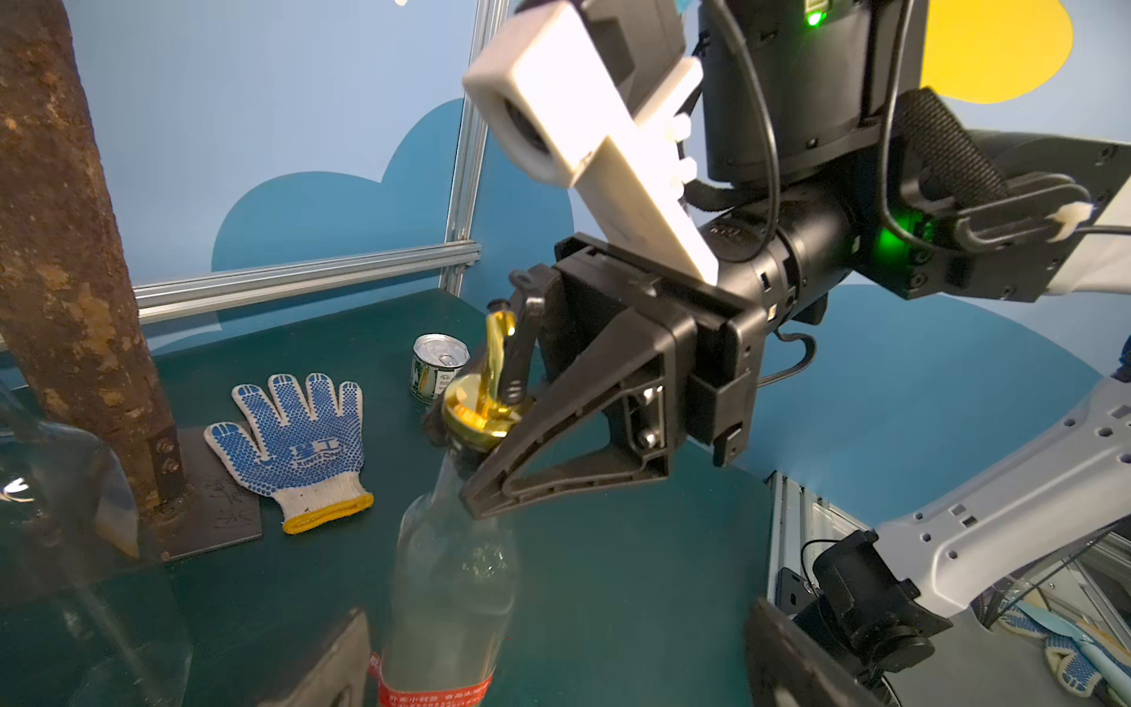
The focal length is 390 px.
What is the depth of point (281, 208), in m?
0.499
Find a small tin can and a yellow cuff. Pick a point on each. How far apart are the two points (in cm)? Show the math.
Small tin can: at (437, 367), depth ≈ 49.7 cm
Yellow cuff: at (329, 513), depth ≈ 35.7 cm
Difference across the image ≈ 13.9 cm
Depth difference = 49.7 - 35.7 = 14.0 cm
Straight-line distance = sqrt(difference across the image^2 + depth difference^2) = sqrt(13.9^2 + 14.0^2) = 19.7 cm
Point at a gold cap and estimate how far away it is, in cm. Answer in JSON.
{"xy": [481, 410], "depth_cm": 12.8}
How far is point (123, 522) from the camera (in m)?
0.181
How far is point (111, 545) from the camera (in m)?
0.173
